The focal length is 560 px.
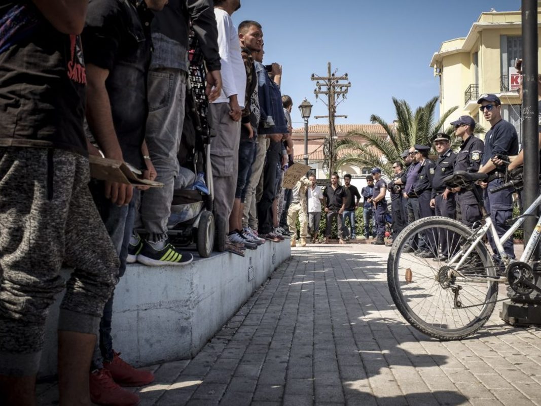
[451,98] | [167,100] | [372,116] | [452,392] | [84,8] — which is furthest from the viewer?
[451,98]

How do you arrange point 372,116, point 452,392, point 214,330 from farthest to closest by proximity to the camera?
1. point 372,116
2. point 214,330
3. point 452,392

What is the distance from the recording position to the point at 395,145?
31.6 m

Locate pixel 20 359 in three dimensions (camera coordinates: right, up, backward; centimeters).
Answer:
(-88, -55, -197)

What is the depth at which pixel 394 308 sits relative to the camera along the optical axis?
5682mm

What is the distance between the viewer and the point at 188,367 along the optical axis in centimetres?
346

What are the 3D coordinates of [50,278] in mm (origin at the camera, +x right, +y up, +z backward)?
(-801, -276, -2039)

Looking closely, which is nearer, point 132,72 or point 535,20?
point 132,72

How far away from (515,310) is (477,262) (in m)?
0.63

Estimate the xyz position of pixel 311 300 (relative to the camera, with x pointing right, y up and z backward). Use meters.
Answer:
(0.46, -1.10, -6.29)

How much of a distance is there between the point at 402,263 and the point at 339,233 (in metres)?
16.2

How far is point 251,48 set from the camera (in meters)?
6.95

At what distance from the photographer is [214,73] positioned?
14.7ft

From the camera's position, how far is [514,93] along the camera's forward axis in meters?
35.6

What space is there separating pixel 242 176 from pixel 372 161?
2694cm

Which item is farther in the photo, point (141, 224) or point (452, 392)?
point (141, 224)

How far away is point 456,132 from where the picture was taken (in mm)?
8803

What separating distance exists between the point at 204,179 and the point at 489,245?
258 centimetres

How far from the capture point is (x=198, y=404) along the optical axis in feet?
9.16

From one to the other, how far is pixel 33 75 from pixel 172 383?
6.19 ft

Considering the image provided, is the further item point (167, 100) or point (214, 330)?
point (214, 330)

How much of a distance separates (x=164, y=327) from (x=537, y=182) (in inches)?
130

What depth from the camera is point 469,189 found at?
462 cm
